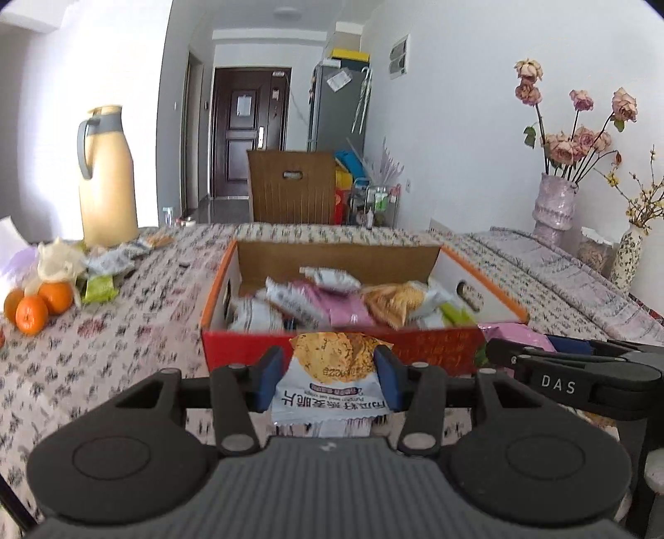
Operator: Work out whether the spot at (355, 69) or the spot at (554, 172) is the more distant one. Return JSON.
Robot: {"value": "spot at (355, 69)"}
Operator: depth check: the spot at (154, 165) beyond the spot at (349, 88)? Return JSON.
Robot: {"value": false}
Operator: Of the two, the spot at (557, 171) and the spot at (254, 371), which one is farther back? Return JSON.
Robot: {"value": "spot at (557, 171)"}
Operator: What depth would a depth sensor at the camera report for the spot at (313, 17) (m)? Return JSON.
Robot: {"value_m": 2.95}
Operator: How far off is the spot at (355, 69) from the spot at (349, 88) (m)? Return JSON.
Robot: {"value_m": 0.24}
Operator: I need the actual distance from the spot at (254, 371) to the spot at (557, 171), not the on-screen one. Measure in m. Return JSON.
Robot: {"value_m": 0.99}
